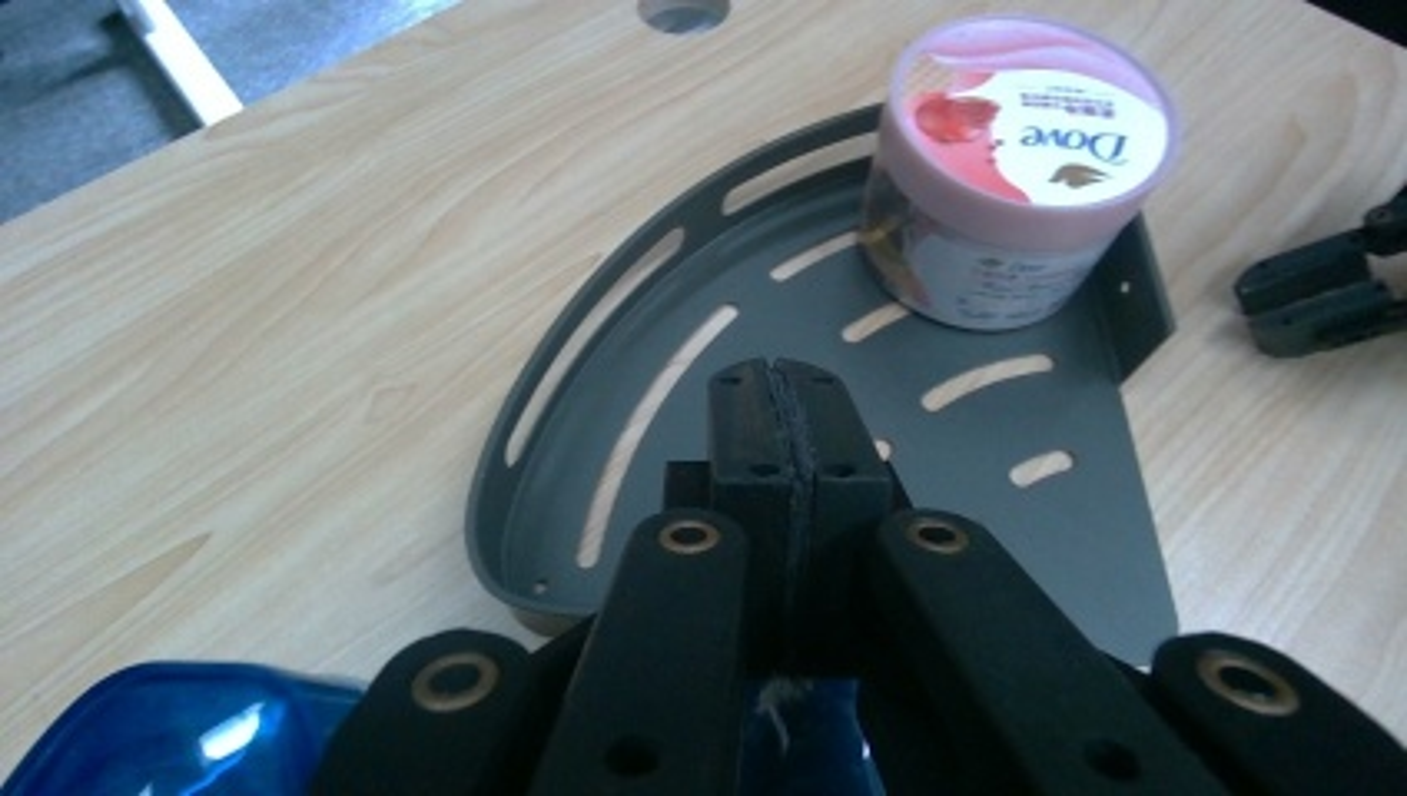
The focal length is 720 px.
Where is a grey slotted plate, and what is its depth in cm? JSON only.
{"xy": [735, 286], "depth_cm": 29.2}
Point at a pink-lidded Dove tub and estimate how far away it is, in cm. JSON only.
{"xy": [1027, 140], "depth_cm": 23.3}
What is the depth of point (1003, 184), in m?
0.225
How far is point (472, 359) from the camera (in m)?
0.279
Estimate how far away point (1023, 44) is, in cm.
25.7
